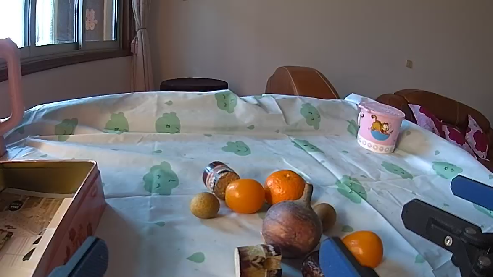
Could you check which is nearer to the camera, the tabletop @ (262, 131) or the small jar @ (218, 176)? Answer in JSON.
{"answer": "small jar"}
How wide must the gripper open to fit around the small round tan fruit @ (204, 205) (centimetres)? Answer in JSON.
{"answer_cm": 2.8}
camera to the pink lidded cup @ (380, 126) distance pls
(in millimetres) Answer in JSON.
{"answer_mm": 408}
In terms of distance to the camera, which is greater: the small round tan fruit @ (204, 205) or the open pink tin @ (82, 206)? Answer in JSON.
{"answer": "small round tan fruit"}
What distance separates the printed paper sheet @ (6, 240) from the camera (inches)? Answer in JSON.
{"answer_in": 7.0}
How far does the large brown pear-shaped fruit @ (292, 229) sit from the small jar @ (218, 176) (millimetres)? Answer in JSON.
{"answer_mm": 104}
